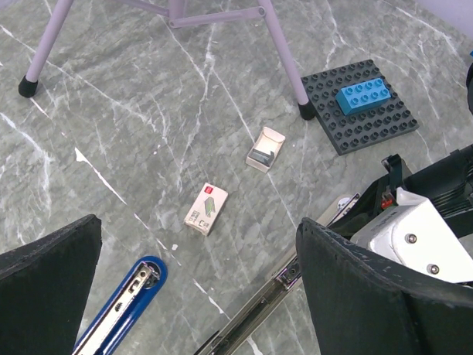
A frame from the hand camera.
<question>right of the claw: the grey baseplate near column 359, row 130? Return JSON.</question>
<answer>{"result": true}</answer>
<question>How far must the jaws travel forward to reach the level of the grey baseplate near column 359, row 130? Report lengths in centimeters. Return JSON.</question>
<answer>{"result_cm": 25.4}</answer>
